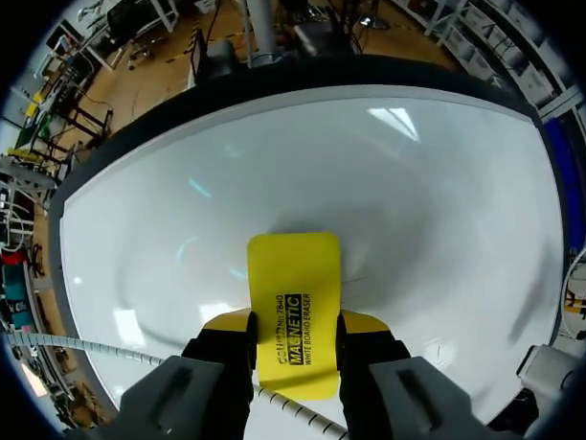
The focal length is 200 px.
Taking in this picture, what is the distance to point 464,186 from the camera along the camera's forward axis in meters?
0.13

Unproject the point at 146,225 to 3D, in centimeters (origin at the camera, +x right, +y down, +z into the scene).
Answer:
(-12.4, 0.4, 13.7)

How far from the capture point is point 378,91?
5.52 inches

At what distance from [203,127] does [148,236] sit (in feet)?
0.33

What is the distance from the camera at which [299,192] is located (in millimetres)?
133

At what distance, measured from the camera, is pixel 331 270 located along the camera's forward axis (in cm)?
9.4

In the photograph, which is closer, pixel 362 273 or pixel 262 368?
pixel 262 368

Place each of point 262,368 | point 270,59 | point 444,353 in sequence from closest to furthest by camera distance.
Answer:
point 262,368
point 444,353
point 270,59

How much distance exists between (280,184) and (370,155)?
0.223ft

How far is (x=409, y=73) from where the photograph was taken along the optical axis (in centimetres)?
14.3

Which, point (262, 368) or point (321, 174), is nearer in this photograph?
point (262, 368)

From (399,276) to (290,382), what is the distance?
98 millimetres

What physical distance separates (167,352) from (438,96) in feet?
1.17

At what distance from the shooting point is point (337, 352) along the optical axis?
8.2 centimetres

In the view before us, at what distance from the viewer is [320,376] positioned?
0.08 m

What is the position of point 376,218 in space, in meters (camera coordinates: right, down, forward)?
(0.056, -0.001, 0.128)

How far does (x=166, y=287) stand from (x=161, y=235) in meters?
0.04

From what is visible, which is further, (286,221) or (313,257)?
(286,221)

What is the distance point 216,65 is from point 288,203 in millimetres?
899

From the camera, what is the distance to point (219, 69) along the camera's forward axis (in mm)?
663

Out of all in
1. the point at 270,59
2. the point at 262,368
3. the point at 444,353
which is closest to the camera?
the point at 262,368

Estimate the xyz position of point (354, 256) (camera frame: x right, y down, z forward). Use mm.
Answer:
(40, 24, 126)

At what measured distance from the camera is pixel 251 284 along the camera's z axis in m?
0.10
